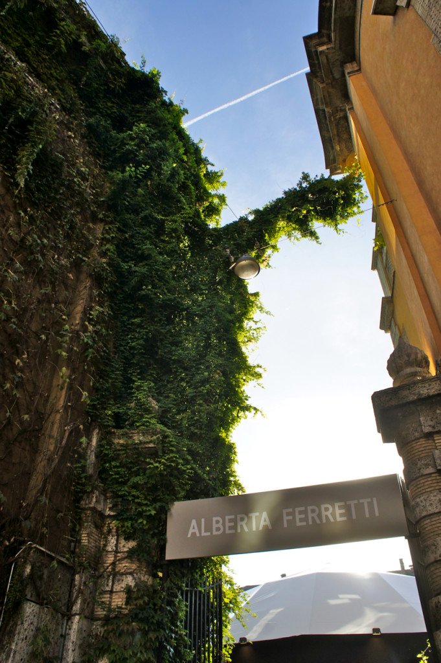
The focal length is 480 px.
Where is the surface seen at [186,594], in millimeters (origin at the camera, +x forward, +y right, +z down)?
(6547, -456, 3555)

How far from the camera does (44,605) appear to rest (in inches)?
211

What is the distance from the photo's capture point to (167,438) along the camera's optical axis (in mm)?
7020

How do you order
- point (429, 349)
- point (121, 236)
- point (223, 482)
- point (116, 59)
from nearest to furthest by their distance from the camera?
1. point (429, 349)
2. point (223, 482)
3. point (121, 236)
4. point (116, 59)

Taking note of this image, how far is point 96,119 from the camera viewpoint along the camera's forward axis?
1070 cm

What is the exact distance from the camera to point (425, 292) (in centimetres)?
634

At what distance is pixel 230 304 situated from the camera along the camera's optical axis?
962 centimetres

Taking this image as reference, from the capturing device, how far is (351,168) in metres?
11.4

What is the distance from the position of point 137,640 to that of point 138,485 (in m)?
1.82

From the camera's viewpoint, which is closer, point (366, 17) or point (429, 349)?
point (429, 349)

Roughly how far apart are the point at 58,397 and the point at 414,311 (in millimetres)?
5334

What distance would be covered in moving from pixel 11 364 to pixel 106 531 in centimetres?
256

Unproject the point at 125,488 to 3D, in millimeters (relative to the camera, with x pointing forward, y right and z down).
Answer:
(6703, -1311, 2177)

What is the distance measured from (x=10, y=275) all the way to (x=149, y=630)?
15.7 ft

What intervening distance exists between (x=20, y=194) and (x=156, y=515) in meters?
5.09

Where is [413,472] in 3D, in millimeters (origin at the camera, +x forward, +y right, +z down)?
(4645, 1854, 1353)

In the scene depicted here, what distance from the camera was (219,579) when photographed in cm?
724

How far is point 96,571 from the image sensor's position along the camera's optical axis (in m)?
6.14

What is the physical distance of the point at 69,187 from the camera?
341 inches

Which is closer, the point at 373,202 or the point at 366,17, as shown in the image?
the point at 366,17

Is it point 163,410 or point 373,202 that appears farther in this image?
point 373,202

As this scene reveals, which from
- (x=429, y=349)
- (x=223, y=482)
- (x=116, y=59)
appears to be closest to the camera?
(x=429, y=349)

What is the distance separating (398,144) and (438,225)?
2.03 metres
